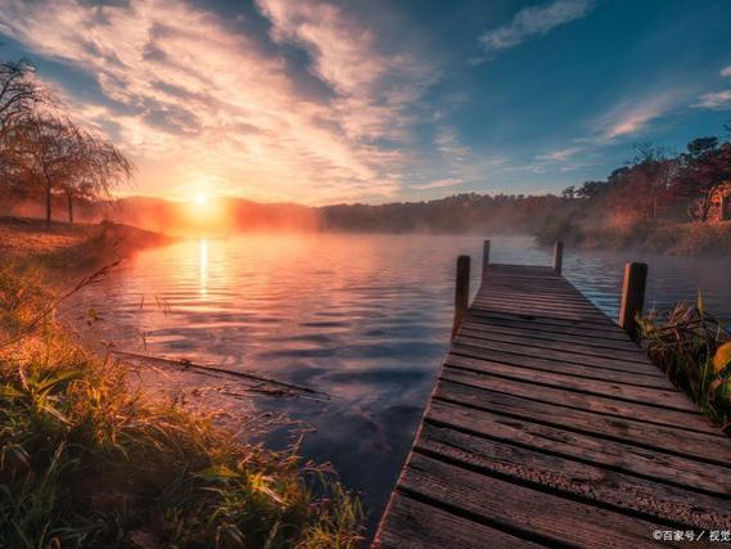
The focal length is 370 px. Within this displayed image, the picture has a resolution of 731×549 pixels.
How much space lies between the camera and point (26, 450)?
7.51 ft

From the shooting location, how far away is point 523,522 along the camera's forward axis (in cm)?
196

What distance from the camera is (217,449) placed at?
2.85 m

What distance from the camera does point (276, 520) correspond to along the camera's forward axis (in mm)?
2409

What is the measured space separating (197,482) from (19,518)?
947mm

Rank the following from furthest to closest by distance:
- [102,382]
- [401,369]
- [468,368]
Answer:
1. [401,369]
2. [468,368]
3. [102,382]

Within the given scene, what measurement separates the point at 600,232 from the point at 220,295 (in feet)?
121

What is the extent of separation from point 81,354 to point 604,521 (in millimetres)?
4622

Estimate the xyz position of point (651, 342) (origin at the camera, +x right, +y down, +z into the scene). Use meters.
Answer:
(4.17, 1.00, 5.58)

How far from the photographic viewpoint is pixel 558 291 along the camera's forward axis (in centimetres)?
967

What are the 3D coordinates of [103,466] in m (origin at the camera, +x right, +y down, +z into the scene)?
(-1.79, 1.30, 2.42)

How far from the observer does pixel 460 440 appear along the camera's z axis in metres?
2.69

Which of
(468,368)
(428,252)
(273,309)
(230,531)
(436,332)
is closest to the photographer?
(230,531)

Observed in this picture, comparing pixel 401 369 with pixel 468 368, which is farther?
pixel 401 369

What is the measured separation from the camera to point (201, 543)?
2125 mm

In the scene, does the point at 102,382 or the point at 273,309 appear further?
the point at 273,309

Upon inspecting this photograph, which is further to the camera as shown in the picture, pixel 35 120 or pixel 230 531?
pixel 35 120

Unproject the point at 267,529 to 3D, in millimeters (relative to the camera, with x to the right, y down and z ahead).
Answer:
(-629, 1628, 2325)

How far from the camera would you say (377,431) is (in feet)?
13.7

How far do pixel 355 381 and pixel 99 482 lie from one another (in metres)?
3.53

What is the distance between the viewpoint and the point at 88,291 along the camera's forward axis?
11950mm

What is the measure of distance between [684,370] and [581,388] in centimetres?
234

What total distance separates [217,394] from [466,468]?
3.41m
